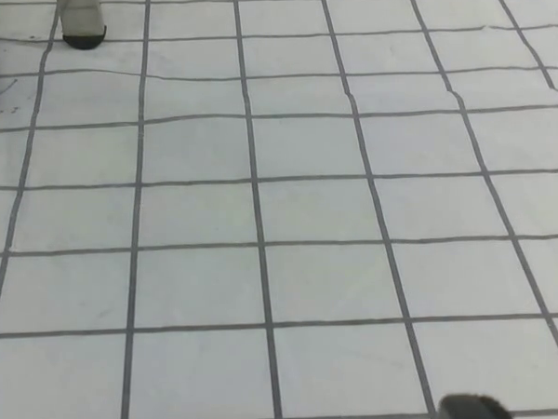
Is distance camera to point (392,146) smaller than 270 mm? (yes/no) no
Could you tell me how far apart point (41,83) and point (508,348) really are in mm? 281
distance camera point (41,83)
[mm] 453
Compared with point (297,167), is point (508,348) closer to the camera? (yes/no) yes
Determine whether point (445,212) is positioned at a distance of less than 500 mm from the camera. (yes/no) yes
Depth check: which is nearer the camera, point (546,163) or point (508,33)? point (546,163)
